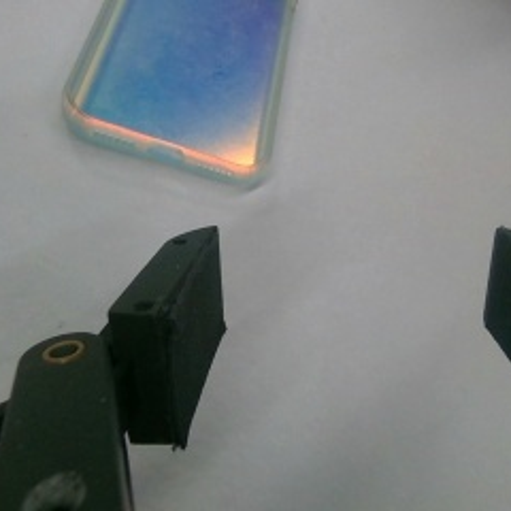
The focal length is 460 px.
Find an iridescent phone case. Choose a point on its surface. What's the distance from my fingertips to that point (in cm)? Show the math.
Where the fingertips would meet: at (350, 263), depth ≈ 11.2 cm
Iridescent phone case: at (171, 90), depth ≈ 18.0 cm
Forward = object depth - fingertip depth = 18.0 - 11.2 = 6.8 cm
Right of the fingertips ≈ -6.4 cm
Down from the fingertips ≈ -6.7 cm
Total distance = √(forward² + right² + down²) = √(6.8² + (-6.4)² + (-6.7)²) = 11.5 cm
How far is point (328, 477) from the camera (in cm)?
14.6
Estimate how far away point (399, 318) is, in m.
0.179
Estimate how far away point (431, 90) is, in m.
0.241
